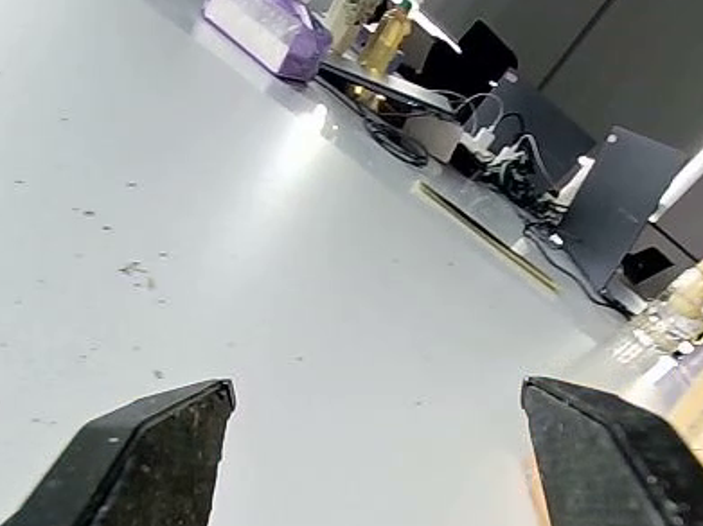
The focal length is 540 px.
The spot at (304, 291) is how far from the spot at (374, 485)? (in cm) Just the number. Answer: 10.5
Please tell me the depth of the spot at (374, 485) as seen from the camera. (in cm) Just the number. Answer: 16.5
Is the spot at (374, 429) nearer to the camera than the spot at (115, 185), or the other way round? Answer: spot at (374, 429)
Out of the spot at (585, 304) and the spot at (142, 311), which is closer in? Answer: spot at (142, 311)
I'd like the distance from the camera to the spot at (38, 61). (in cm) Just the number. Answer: 27.4
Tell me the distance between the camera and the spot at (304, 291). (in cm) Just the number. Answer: 24.8
